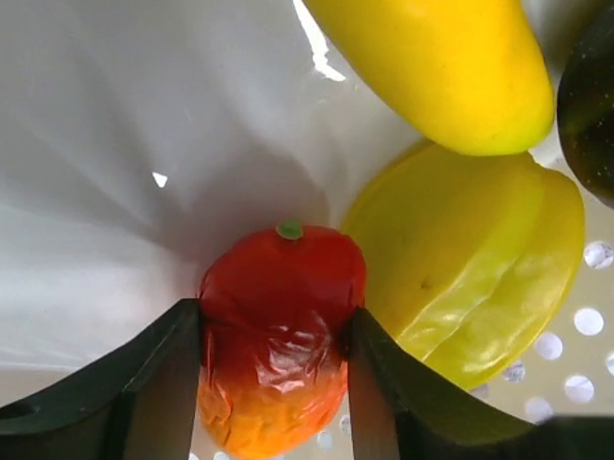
Of the surface at (x=295, y=154) and the surface at (x=493, y=395), the lower depth value goes to the surface at (x=295, y=154).
The scene depth at the surface at (x=291, y=44) is twelve centimetres.
Along the camera's viewing axis, the surface at (x=78, y=4) is ten centimetres out.
